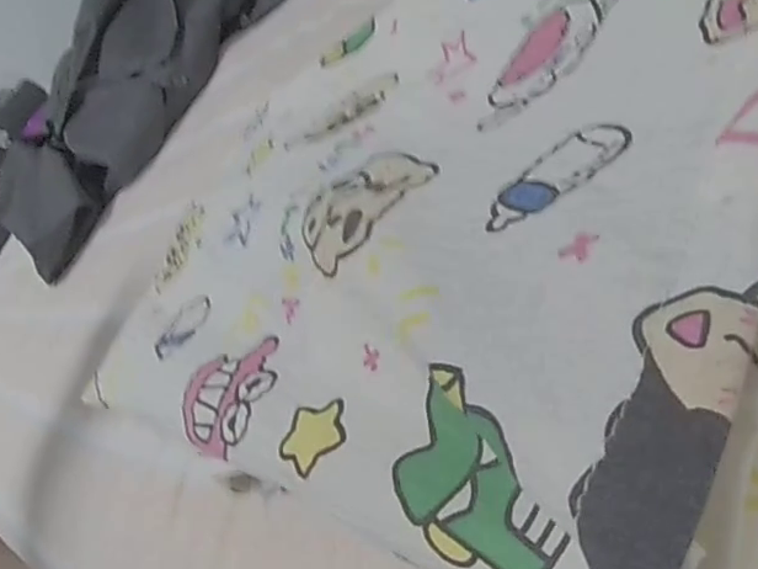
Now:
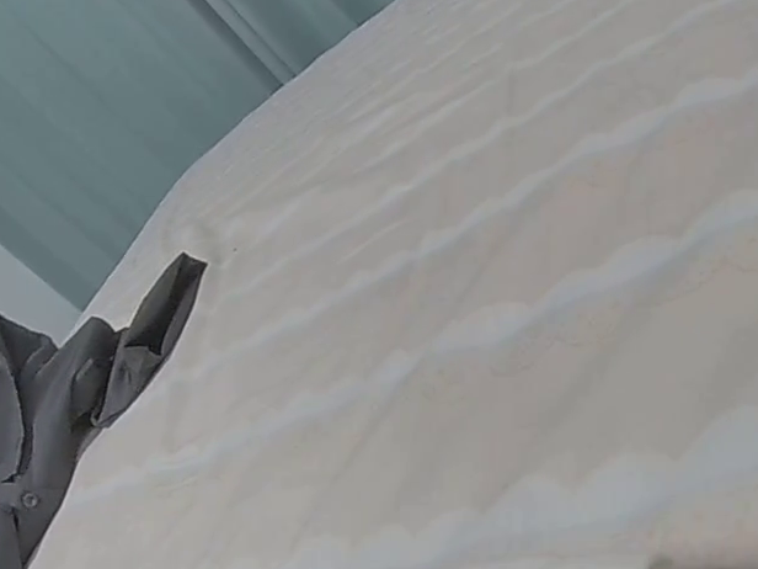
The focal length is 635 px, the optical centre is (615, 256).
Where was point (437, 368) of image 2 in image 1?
out of view
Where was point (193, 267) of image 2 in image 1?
out of view
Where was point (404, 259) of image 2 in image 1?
out of view
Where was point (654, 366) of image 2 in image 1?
out of view
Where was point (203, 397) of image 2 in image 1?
out of view
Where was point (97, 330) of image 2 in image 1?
out of view
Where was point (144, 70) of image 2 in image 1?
out of view
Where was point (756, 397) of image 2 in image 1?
out of view
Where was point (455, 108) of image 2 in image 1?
out of view
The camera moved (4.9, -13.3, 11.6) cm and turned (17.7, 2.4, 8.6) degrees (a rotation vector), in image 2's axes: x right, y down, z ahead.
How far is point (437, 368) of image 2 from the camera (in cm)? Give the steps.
Same point in image 1: out of view, so can't triangulate
Estimated depth ~ 22.1 cm
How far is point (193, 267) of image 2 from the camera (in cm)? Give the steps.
Same point in image 1: out of view, so can't triangulate
Estimated depth ~ 51.6 cm
